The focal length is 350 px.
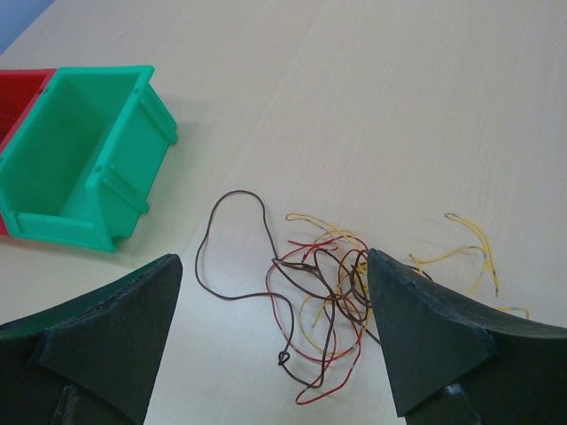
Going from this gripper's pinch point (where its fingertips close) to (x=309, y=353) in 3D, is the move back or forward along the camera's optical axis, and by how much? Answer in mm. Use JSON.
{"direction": "forward", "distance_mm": 118}

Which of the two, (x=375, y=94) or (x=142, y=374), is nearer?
(x=142, y=374)

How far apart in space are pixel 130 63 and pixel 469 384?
54.9 centimetres

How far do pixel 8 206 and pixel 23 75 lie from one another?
0.160 meters

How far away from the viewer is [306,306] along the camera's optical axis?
0.931 ft

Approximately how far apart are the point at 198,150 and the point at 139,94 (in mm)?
83

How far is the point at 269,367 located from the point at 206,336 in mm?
59

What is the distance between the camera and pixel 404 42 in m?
0.401

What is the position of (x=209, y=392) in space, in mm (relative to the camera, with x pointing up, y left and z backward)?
(-137, 58, -268)

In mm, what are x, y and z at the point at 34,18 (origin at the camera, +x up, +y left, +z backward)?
(367, 468, -646)

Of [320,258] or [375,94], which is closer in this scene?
[320,258]

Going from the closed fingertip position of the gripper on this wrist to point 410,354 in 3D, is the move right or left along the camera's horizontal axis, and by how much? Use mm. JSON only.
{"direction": "right", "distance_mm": 41}

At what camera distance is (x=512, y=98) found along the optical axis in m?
0.337

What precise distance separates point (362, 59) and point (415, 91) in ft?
0.253

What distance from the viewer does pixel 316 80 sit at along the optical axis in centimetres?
40.1

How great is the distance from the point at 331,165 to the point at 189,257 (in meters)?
0.162

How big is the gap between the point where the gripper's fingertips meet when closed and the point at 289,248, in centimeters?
16.2

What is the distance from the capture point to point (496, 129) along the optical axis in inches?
12.79

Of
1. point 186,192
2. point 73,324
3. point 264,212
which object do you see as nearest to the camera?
point 73,324

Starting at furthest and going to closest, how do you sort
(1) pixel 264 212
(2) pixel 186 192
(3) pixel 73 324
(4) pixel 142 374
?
1. (2) pixel 186 192
2. (1) pixel 264 212
3. (4) pixel 142 374
4. (3) pixel 73 324

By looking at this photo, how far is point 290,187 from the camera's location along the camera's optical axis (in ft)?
1.117

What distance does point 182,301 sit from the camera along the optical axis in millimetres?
307

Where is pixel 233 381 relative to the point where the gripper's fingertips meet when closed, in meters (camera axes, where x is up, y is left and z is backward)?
(-0.109, 0.035, -0.119)

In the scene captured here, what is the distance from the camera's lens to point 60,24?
0.579 metres

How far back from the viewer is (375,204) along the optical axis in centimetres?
31.4

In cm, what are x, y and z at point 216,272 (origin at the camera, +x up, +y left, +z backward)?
(-5.1, 6.1, -31.4)

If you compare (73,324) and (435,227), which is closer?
(73,324)
